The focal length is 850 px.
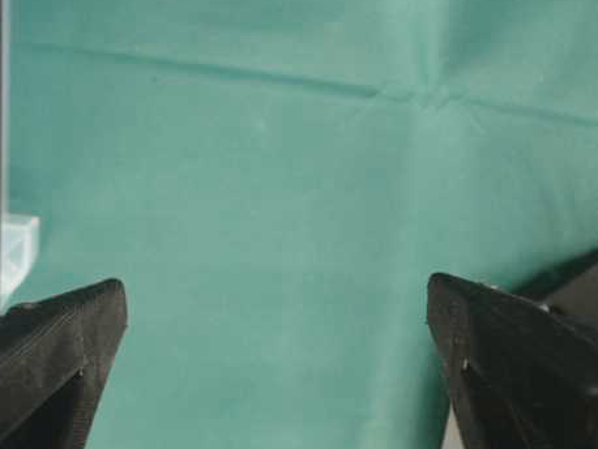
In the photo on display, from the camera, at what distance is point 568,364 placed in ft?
0.332

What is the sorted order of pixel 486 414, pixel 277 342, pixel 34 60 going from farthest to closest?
pixel 277 342 → pixel 34 60 → pixel 486 414

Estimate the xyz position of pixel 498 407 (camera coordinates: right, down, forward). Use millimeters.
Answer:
(30, 28, 129)

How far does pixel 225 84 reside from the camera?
13.94 inches

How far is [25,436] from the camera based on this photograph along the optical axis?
0.410ft

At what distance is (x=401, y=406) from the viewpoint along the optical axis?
401 millimetres

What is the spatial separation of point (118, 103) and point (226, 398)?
146 mm

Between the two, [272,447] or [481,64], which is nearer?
[481,64]

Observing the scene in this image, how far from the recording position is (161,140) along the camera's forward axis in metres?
0.361

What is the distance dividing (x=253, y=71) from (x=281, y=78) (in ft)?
0.038

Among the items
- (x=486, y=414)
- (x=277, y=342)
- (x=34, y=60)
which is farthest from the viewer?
(x=277, y=342)

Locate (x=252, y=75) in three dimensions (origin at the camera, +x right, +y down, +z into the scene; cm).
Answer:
(-1.9, -6.2, 35.3)

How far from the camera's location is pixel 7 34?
0.347 metres

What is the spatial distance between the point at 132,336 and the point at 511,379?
0.293 meters

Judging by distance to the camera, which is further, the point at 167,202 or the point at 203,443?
the point at 203,443

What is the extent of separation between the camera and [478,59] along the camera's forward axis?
0.352 metres

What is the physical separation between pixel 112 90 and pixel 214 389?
14.6 centimetres

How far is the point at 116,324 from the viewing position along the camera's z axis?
6.25 inches

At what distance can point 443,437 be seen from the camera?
0.395 metres

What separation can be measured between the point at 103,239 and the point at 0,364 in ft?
0.899

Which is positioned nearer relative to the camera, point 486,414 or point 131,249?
point 486,414

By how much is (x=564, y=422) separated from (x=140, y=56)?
0.284 metres

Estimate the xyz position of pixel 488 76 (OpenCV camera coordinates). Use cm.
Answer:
(7.8, -6.1, 35.4)
